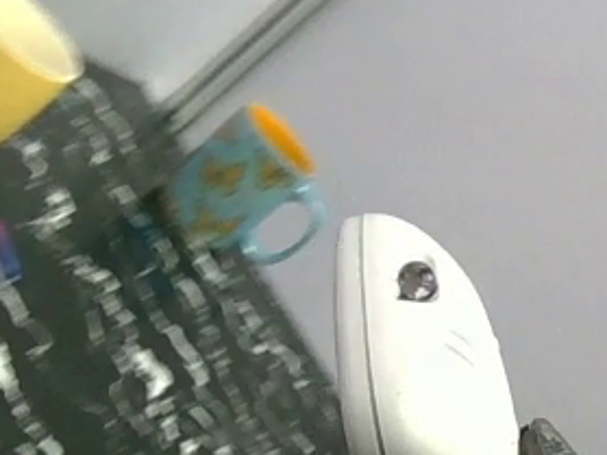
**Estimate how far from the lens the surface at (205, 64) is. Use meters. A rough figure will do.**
0.99 metres.

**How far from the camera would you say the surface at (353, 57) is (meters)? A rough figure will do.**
0.93 metres.

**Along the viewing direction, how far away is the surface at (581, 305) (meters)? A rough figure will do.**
0.79 metres.

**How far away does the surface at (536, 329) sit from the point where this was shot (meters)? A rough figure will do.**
0.80 metres.

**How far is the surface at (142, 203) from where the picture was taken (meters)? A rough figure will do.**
0.77 metres.

